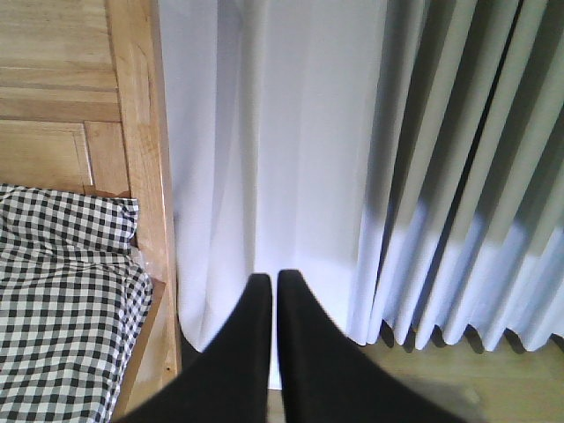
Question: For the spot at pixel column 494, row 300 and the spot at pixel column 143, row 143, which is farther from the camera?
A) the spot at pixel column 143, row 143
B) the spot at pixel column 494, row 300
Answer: B

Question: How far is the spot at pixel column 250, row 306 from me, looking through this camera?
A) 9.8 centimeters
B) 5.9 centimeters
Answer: A

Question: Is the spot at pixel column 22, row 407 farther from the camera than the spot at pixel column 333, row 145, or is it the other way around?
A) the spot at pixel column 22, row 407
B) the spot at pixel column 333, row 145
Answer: B

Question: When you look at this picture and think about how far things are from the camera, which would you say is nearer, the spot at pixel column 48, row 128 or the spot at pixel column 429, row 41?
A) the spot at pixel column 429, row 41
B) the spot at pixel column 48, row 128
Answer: B

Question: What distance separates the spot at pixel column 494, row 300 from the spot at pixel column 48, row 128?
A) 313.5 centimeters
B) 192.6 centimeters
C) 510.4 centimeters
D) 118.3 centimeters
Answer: D

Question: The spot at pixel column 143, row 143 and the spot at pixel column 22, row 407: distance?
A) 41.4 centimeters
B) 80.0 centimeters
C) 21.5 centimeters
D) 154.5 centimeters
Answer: A

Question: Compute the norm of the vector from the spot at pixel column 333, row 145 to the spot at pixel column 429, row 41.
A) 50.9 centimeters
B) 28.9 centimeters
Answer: B

